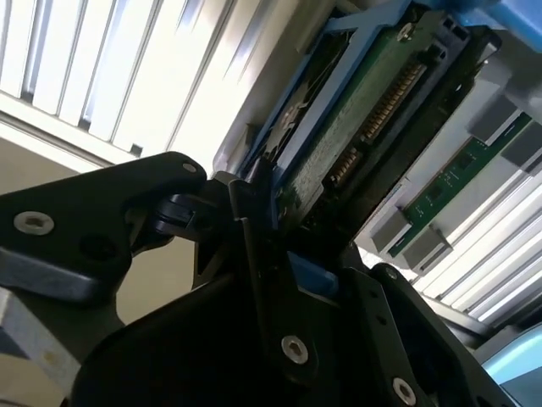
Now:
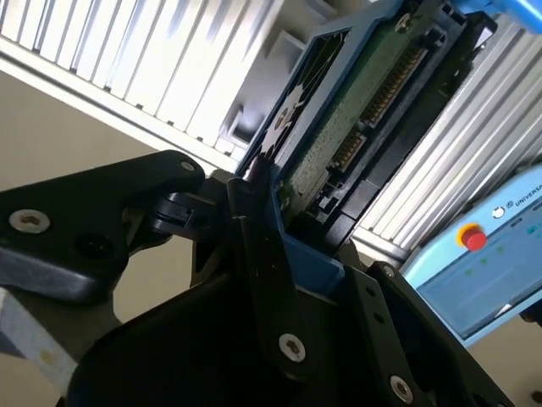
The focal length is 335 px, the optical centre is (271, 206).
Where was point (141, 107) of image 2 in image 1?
[87, 126]
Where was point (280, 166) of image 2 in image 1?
moved
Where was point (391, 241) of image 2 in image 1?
[466, 313]
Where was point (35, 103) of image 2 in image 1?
hidden
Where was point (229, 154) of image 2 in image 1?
hidden
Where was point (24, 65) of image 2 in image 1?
out of view
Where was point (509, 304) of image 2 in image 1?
out of view
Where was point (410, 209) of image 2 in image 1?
[502, 275]
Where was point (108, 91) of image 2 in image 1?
[30, 102]
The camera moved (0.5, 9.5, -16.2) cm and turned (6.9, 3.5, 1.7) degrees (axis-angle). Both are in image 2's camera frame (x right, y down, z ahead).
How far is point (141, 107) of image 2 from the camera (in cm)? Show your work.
Same point in image 1: (87, 126)
Lens distortion: small
Without the rotation = (87, 126) rotated by (-6.9, -3.5, -1.7) degrees = (62, 171)
Parallax in x = 62 - 141 = -79 px
Pixels from centre = 62 - 271 = -209 px
Depth = (focal length × move right - pixels from centre × move ahead) / parallax = (335 × 0.5 - (-209) × (-16.2)) / (-79) = (167.5 - 3385.8) / (-79) = -3218.3 / (-79) = 40.7 cm
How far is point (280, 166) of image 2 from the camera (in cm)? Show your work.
Same point in image 1: it moved, so can't triangulate
Depth by eye ≈ 13.3 cm
